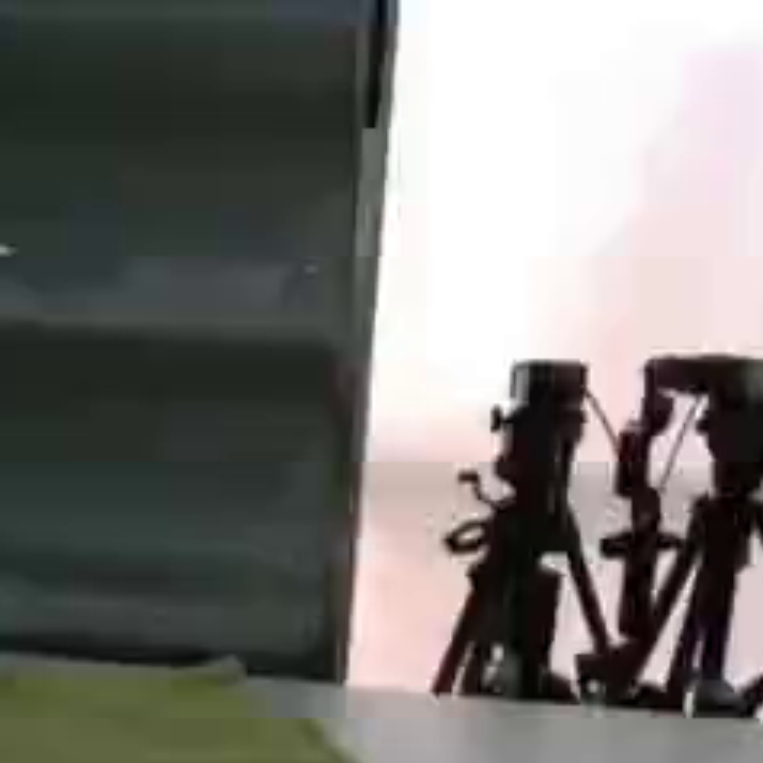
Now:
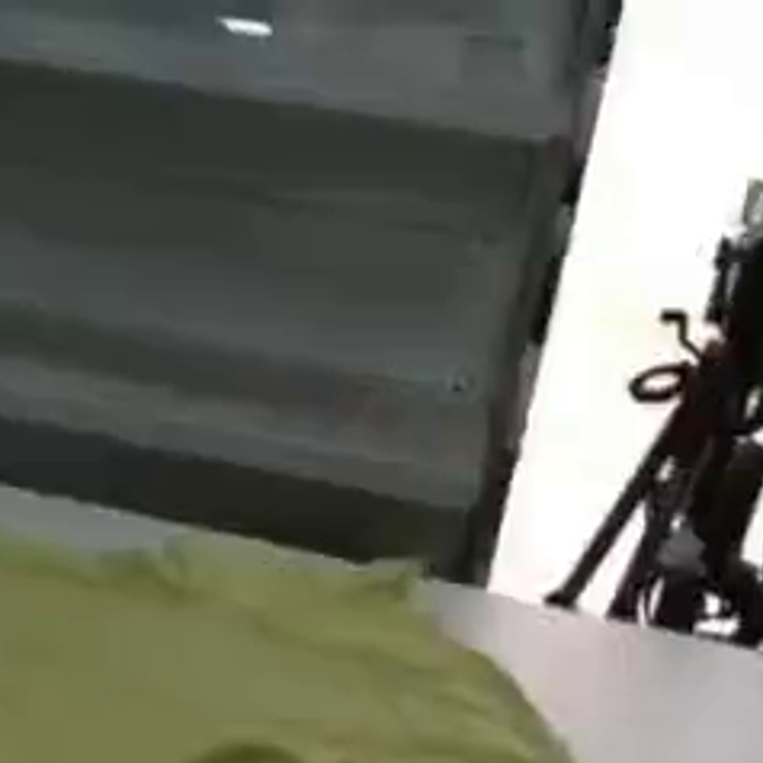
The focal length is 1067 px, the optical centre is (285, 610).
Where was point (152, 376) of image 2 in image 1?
[23, 574]
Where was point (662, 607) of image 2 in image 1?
hidden
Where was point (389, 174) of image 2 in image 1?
[217, 387]
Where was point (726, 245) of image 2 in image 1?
[498, 414]
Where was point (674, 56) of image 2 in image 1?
[443, 276]
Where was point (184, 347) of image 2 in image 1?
[52, 550]
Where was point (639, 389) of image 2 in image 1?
[455, 542]
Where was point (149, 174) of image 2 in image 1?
[8, 406]
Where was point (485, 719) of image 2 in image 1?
[292, 757]
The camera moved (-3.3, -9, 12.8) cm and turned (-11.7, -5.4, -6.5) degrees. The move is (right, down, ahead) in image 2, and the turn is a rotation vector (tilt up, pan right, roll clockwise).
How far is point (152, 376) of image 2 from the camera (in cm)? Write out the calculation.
In image 1: (23, 574)
Lens distortion: small
With the camera's turn undone = (23, 574) rotated by (11.7, 5.4, 6.5) degrees = (140, 330)
Parallax in y = 330 - 376 = -46 px
Pixels from centre = 330 - 610 = -280 px
Depth = (focal length × move down - pixels from centre × move ahead) / parallax = (1067 × (-9) - (-280) × 12.8) / (-46) = (-9603 - (-3584)) / (-46) = -6019 / (-46) = 130.8 cm
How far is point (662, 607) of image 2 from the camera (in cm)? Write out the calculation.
In image 1: hidden, so can't triangulate
Depth by eye ≈ 116.0 cm
